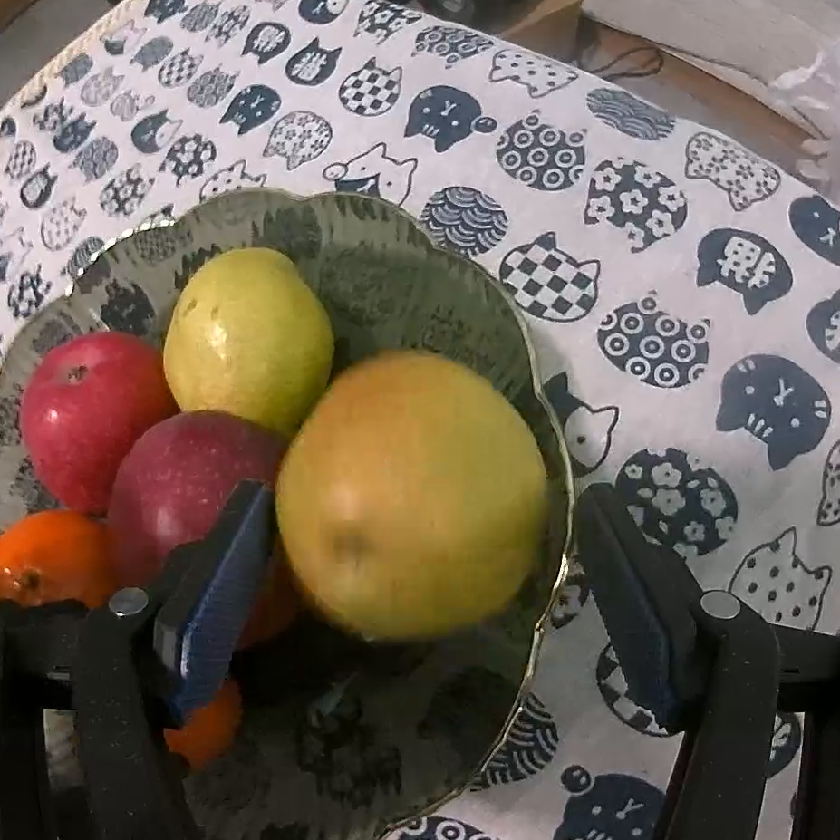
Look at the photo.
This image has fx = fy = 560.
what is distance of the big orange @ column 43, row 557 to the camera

144mm

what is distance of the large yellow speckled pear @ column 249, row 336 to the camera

170mm

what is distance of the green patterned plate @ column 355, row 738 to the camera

149mm

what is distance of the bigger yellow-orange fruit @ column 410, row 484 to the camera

102mm

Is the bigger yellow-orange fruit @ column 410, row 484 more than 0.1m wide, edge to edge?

no

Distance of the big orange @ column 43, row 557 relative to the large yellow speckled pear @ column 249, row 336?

105mm

